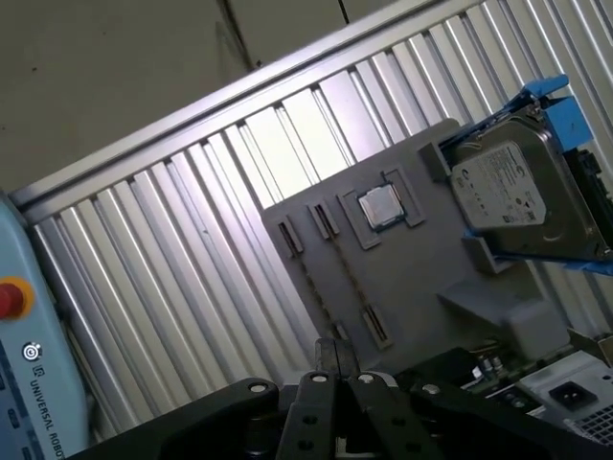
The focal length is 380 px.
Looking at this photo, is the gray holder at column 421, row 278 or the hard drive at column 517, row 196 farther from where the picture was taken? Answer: gray holder
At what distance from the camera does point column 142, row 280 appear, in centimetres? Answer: 36
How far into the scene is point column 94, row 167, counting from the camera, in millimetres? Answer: 359
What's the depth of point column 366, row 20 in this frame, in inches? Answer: 14
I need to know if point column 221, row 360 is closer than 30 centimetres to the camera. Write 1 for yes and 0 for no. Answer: 0
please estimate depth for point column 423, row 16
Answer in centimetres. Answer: 36
